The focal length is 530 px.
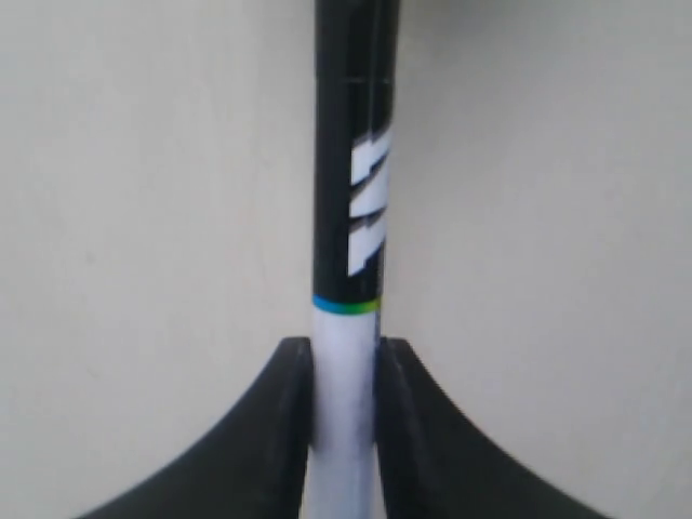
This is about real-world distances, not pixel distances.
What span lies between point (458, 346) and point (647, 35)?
102 millimetres

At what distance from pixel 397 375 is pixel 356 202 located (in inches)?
1.27

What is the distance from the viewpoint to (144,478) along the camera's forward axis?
0.712 ft

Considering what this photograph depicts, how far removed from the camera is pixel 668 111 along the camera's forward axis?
0.446ft

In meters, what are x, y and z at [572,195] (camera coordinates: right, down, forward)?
(0.063, -0.011, 0.148)

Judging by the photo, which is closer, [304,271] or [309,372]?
[309,372]

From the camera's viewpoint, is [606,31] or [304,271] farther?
[304,271]

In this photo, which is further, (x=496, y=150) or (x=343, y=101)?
(x=496, y=150)

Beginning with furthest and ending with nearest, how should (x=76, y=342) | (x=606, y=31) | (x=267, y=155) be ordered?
(x=76, y=342) > (x=267, y=155) > (x=606, y=31)

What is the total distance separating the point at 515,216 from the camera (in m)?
0.152

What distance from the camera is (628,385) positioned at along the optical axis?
0.177 meters

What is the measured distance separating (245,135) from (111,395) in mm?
115

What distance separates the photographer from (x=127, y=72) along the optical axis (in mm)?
142

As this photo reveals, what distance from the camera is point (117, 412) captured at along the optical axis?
7.90 inches

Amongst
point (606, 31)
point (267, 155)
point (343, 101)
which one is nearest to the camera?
point (343, 101)

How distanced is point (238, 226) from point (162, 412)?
8.6 centimetres

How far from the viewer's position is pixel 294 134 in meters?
0.146

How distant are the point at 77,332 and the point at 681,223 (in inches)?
7.56

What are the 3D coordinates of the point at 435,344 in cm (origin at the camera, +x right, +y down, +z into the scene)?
(3.0, 3.6, 17.5)

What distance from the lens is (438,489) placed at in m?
0.065

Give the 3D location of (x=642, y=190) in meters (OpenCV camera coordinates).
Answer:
(0.081, -0.012, 0.146)

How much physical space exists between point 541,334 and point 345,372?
94mm

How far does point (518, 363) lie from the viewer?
17.6 centimetres
